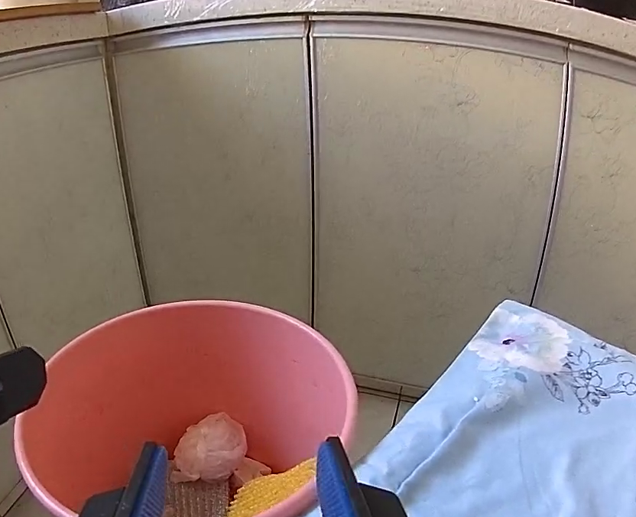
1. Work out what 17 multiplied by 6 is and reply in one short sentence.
17 multiplied by 6 is 102.
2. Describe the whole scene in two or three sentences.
A round pink bin with a crumpled, pale plastic-like item and some yellow and clear textured material inside stands on a tiled floor in front of pale cabinet panels. To its right is a light blue cloth printed with flowers. Dark gripper fingers with blue pads reach in from the bottom edge.
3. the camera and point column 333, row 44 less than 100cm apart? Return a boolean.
true
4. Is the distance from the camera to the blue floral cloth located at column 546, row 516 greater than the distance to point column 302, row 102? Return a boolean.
false
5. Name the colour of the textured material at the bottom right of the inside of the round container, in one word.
Yellow
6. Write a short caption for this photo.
Gripper over an open bin beside fabric
